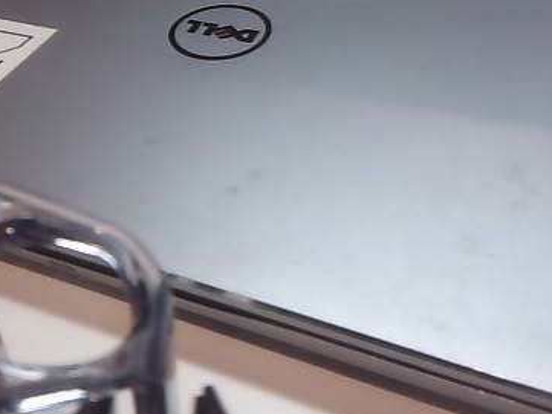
Estimate the true distance between the laptop @ column 366, row 129 and point column 357, row 203.
approximately 3.3 centimeters
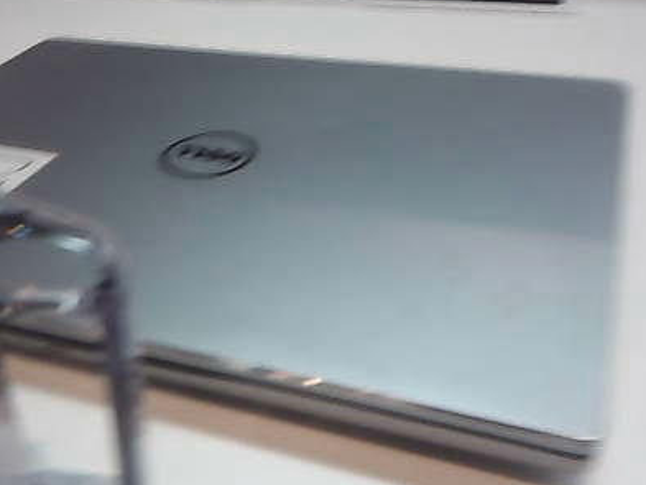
Estimate the true distance between point column 424, row 456 and point column 566, row 283.
approximately 7.3 centimeters
